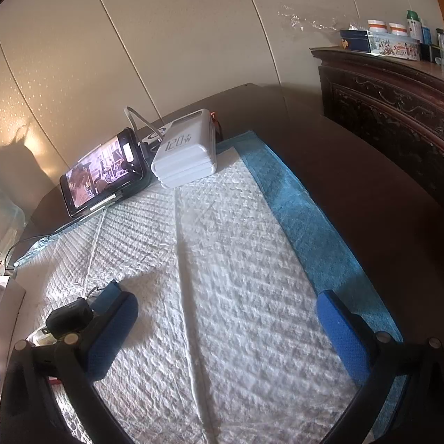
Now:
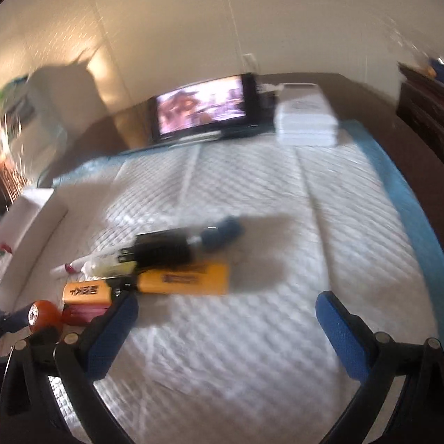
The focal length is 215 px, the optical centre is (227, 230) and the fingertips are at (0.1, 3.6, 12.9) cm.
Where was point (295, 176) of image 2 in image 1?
[170, 222]
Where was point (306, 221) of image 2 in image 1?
[173, 270]
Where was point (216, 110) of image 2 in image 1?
[107, 175]
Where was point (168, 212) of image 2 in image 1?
[80, 284]
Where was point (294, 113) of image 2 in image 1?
[165, 155]
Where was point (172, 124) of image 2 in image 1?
[79, 198]
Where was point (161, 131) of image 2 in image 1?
[75, 205]
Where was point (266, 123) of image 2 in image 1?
[151, 173]
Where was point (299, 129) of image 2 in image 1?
[176, 169]
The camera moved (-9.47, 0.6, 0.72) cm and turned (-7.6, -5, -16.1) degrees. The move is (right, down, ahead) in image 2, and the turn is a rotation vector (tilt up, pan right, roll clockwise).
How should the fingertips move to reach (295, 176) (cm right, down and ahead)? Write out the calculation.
Same point in image 1: (170, 222)
Lens distortion: small
With the camera's turn undone = (170, 222) rotated by (7.6, 5, 16.1) degrees = (197, 181)
Disparity in x = 197 - 295 = -98 px
Pixels from centre = 197 - 227 = -30 px
Depth = (focal length * move right - pixels from centre * move ahead) / disparity = (215 * (-9.47) - (-30) * 0.72) / (-98) = (-2036.05 - (-21.6)) / (-98) = -2014.45 / (-98) = 20.6 cm
Right of the camera ≈ 6.9 cm
Down from the camera ≈ -5.5 cm
From the fingertips = (right, down, depth) - fingertips = (6.9, -5.5, 20.6) - (0.1, 3.6, 12.9) = (6.8, -9.1, 7.7) cm
Would closing now pinch that exact spot? no
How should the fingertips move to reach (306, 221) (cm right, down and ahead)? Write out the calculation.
Same point in image 1: (173, 270)
Lens distortion: small
With the camera's turn undone = (173, 270) rotated by (7.6, 5, 16.1) degrees = (188, 228)
Disparity in x = 188 - 306 = -118 px
Pixels from centre = 188 - 227 = -39 px
Depth = (focal length * move right - pixels from centre * move ahead) / disparity = (215 * (-9.47) - (-39) * 0.72) / (-118) = (-2036.05 - (-28.08)) / (-118) = -2007.97 / (-118) = 17.0 cm
Right of the camera ≈ 6.6 cm
Down from the camera ≈ -0.7 cm
From the fingertips = (right, down, depth) - fingertips = (6.6, -0.7, 17.0) - (0.1, 3.6, 12.9) = (6.5, -4.3, 4.1) cm
Would closing now pinch that exact spot? no
